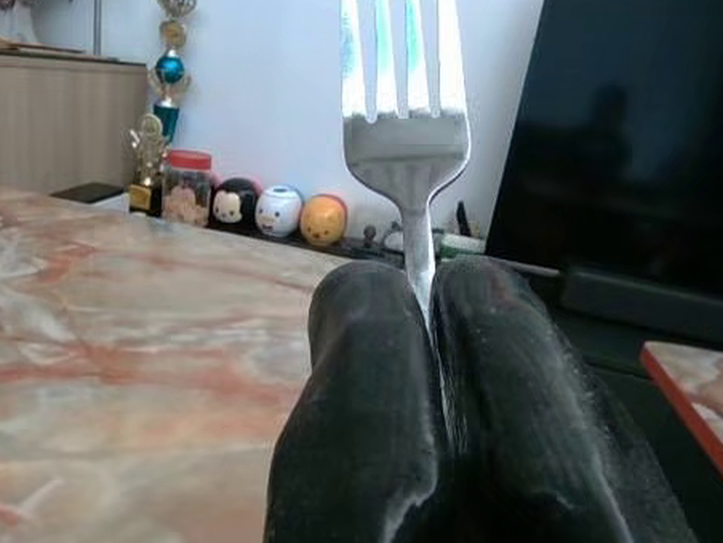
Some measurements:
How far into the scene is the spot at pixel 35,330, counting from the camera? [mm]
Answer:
467 mm.
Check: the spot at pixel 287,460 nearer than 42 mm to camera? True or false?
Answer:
False.
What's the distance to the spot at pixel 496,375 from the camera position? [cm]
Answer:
6.7 cm.
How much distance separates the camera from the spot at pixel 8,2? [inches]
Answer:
48.7 in.
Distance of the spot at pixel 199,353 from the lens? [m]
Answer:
0.476 m.
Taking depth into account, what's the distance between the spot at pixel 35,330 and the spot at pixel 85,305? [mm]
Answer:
63 mm.
